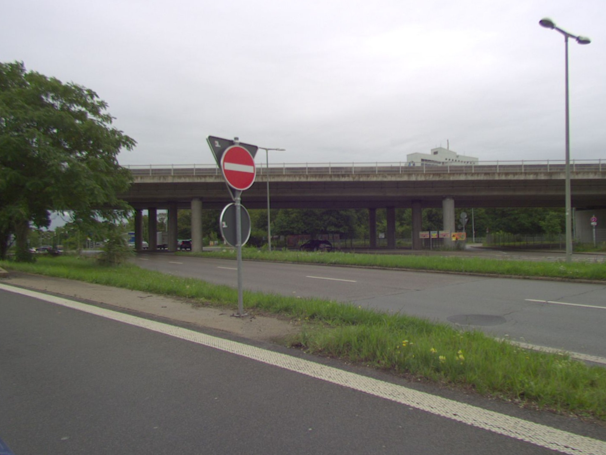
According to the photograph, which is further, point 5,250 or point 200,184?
point 200,184

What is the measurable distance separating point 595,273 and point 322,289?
26.1ft

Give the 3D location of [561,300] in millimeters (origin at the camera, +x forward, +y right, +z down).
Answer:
(9184, 5705, 1566)

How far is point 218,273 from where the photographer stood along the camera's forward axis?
20851 millimetres

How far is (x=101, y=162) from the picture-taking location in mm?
20360

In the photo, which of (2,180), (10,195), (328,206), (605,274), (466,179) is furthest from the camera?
(328,206)

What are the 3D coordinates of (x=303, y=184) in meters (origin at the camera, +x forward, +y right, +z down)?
(44.44, 0.12, -4.32)

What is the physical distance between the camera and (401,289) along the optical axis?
1215 centimetres

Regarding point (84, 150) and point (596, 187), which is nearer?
point (84, 150)

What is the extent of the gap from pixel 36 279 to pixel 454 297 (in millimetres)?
12154

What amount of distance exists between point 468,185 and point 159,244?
55309mm

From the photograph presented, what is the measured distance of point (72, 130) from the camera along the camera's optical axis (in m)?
20.3

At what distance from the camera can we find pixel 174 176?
150ft

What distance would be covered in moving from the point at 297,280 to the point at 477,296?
22.9ft

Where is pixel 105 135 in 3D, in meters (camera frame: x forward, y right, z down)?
(21.99, -9.90, -4.48)

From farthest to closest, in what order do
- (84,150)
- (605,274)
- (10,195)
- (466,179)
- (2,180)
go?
(466,179) > (84,150) > (10,195) > (2,180) > (605,274)

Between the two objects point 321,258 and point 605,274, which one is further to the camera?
point 321,258

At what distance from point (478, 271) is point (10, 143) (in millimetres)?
19720

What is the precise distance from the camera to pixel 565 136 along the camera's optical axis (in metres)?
14.7

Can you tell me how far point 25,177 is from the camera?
2020cm

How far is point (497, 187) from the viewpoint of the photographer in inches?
1637

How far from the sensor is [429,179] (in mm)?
40561

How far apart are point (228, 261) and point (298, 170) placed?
15407 millimetres
